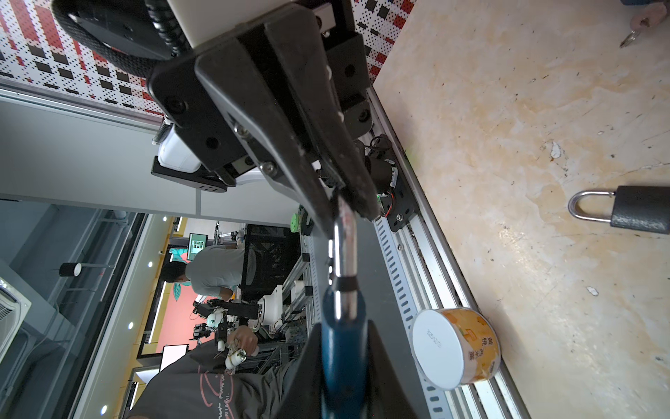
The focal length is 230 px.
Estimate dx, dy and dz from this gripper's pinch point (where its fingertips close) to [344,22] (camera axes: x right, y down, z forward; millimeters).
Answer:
(3, -136, 23)

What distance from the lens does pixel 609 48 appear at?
0.211m

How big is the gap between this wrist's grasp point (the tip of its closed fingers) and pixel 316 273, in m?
0.675

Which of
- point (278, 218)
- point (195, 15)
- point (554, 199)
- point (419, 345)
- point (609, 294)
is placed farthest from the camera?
point (278, 218)

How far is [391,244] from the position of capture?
44.1cm

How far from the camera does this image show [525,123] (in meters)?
0.266

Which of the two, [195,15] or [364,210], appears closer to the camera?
[364,210]

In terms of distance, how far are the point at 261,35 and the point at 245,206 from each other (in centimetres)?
93.9

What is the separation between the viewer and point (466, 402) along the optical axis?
0.927 ft

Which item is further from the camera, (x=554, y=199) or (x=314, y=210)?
(x=554, y=199)

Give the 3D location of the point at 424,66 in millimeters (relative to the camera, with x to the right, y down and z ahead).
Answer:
(155, -237, 427)

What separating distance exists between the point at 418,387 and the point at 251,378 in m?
0.740

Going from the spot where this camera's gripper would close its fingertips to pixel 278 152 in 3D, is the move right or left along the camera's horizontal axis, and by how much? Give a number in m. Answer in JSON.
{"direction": "left", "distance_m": 0.018}

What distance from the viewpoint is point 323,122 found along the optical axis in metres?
0.076

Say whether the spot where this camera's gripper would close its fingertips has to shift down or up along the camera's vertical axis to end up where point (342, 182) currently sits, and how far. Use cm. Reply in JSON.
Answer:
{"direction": "up", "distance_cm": 5.7}

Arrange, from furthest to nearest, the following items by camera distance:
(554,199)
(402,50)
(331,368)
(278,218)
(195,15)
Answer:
(278,218) > (402,50) > (554,199) > (195,15) > (331,368)

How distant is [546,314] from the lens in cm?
22.7

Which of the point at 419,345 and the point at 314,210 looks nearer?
the point at 314,210

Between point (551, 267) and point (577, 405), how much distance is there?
4.22 inches

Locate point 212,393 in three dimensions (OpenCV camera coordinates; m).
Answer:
(-0.416, 0.575, 0.763)

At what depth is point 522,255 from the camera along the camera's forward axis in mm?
252

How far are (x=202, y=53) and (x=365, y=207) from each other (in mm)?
84

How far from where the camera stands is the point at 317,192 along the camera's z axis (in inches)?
2.68

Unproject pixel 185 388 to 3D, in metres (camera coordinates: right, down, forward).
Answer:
(-0.506, 0.560, 0.765)

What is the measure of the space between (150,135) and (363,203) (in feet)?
2.632

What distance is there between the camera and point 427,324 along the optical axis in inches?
10.88

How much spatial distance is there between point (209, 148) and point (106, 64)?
65.2 cm
